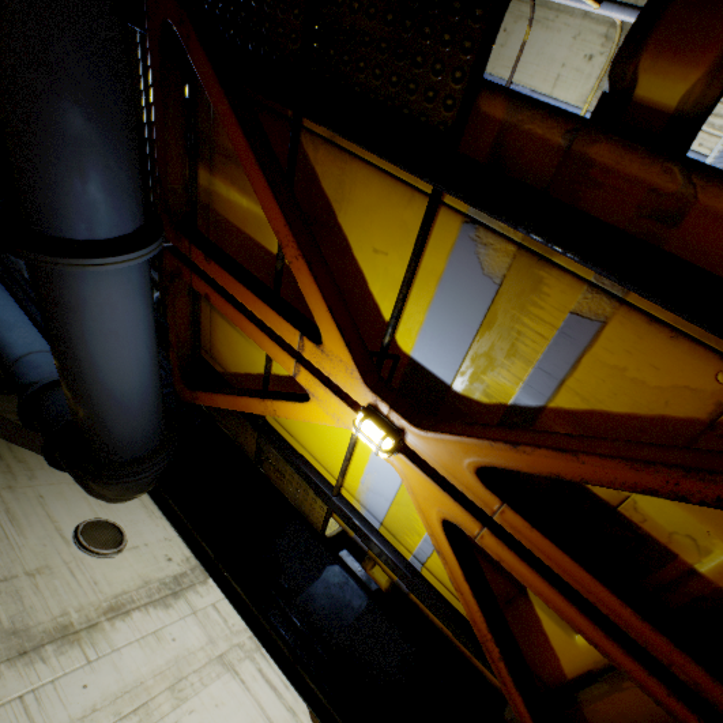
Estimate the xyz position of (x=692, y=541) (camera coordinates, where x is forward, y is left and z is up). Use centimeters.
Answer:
(119, -93, -51)

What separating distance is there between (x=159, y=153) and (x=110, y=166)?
46cm

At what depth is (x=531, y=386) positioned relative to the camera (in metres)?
1.37

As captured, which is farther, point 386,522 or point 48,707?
point 48,707

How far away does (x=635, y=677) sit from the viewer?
4.21 ft

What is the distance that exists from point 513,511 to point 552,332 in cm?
58

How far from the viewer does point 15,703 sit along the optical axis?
4777mm

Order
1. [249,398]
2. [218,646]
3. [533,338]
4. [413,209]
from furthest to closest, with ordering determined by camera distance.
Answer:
[218,646]
[249,398]
[413,209]
[533,338]

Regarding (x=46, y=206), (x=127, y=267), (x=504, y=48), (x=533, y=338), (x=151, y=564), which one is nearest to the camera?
(x=533, y=338)

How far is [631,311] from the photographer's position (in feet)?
3.64

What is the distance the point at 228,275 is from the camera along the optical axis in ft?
6.78

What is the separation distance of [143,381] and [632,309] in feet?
7.60

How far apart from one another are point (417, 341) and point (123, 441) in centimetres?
195

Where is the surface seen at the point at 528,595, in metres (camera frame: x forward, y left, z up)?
(1.68, -0.67, -0.93)

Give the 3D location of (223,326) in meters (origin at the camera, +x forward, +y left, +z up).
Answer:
(2.60, 0.81, 0.20)

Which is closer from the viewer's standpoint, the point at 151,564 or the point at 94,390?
the point at 94,390

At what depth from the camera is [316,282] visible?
5.47 ft

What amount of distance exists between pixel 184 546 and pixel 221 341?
7207 millimetres

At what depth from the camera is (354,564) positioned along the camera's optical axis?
2933 mm

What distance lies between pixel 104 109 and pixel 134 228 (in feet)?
1.52

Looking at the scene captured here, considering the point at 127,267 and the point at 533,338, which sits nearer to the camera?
the point at 533,338

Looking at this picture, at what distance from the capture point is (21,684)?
4961 mm

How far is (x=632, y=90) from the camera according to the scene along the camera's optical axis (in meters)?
0.99
